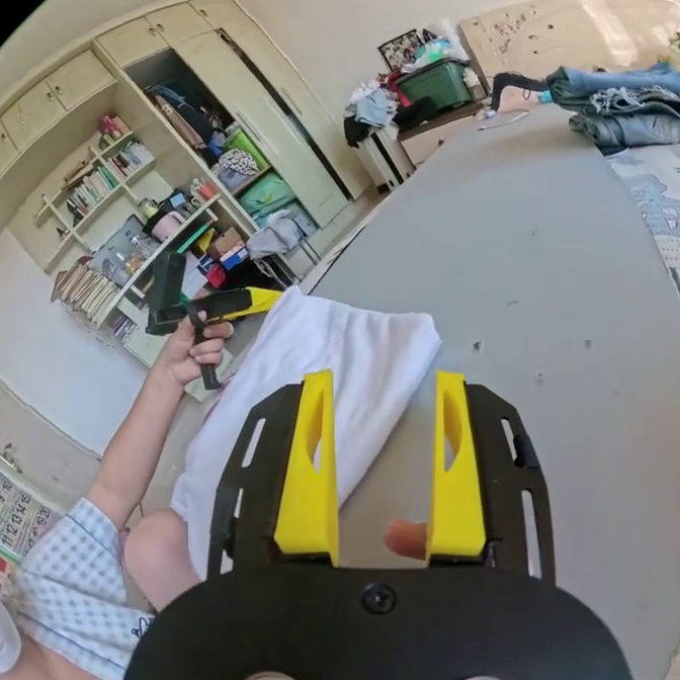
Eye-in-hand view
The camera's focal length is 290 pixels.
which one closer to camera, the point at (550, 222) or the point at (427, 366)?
the point at (427, 366)
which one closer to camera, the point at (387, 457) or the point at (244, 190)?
the point at (387, 457)
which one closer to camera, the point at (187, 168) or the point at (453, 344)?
the point at (453, 344)
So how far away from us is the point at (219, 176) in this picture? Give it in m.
2.125 m
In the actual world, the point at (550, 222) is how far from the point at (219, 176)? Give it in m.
2.562 m
